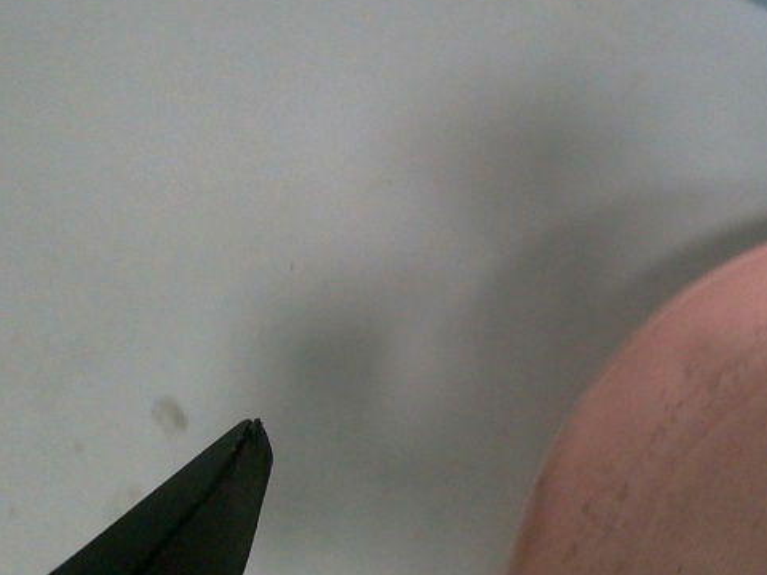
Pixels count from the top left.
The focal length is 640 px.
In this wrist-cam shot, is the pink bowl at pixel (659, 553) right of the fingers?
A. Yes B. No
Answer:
A
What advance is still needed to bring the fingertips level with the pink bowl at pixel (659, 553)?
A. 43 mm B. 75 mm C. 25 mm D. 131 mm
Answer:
C
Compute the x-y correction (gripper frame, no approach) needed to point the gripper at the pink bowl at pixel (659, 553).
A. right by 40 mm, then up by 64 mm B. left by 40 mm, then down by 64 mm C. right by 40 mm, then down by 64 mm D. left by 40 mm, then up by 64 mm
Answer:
C
